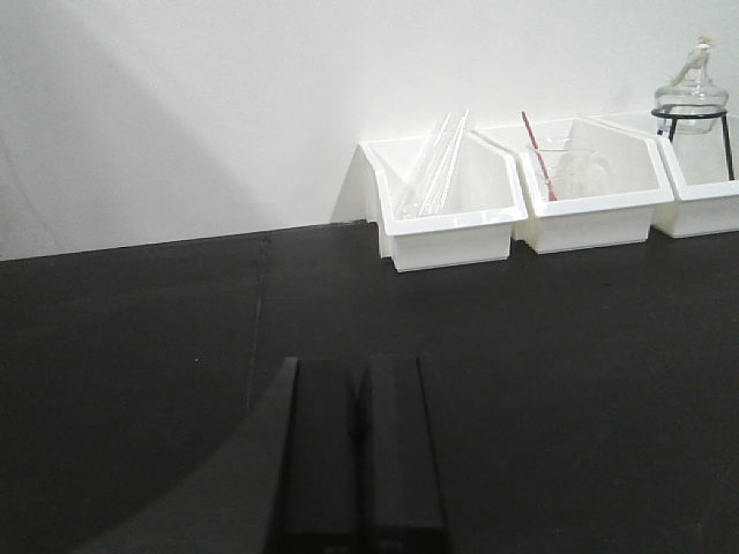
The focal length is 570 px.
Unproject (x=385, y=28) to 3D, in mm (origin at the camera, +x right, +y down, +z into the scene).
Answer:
(37, -288, 741)

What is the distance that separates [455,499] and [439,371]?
38.7cm

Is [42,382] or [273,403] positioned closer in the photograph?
[273,403]

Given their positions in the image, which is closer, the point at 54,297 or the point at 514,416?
the point at 514,416

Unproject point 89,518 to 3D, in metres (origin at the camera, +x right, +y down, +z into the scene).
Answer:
(-0.159, 0.160, 0.342)

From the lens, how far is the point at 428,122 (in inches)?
31.21

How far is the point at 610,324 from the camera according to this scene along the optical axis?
1.634 ft

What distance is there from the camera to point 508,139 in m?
0.78

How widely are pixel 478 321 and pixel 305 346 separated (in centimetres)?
15.9

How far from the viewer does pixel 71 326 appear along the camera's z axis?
58.4 cm

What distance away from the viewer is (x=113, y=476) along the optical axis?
14.75 inches

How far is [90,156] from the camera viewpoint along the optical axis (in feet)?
2.48

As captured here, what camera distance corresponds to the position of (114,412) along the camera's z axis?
440mm

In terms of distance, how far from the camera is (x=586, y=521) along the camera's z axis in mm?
313

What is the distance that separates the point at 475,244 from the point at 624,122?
32.6 cm

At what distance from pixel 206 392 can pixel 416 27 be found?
1.754 feet

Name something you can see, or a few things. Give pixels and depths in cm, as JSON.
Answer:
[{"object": "black countertop", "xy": [140, 347], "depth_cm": 53.0}]

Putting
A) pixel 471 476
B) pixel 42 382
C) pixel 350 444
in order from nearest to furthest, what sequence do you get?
pixel 350 444, pixel 471 476, pixel 42 382
